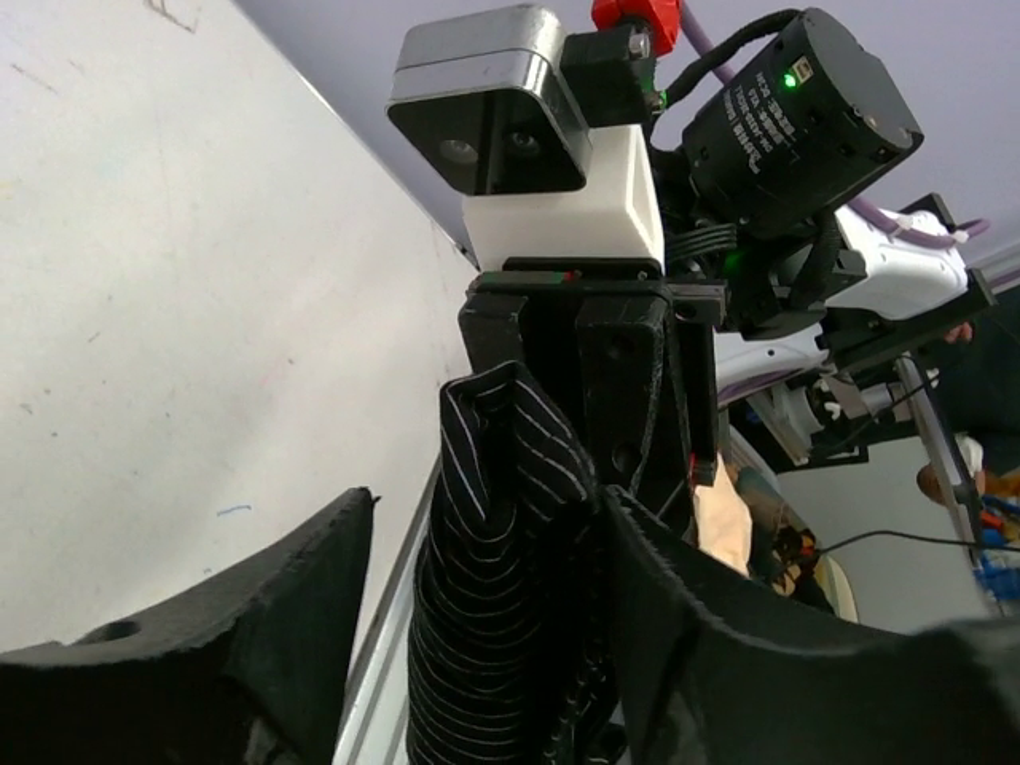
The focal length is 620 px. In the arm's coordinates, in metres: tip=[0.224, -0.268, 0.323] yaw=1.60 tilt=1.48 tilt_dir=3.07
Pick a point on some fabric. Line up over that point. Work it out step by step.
Fabric: at (507, 654)
Going straight down, the gripper lands at: (486, 490)
Gap right in the image ≈ 0.009 m
Gap up in the image ≈ -0.035 m
Image right, in the arm's axes = (cos(yaw), sin(yaw)) = (cos(1.60), sin(1.60)) = (-0.029, 1.000)
Image up, in the arm's axes = (-sin(yaw), cos(yaw)) = (-1.000, -0.029)
Move = gap right × image right + gap up × image up = 0.009 × (-0.029, 1.000) + (-0.035) × (-1.000, -0.029) = (0.035, 0.010) m
Target = tip + move = (0.224, -0.268) + (0.035, 0.010) = (0.259, -0.258) m
Length of the move = √(0.035² + 0.010²) = 0.036 m
Lined up before moving (within 0.02 m)? 0.036 ≥ 0.02, so no
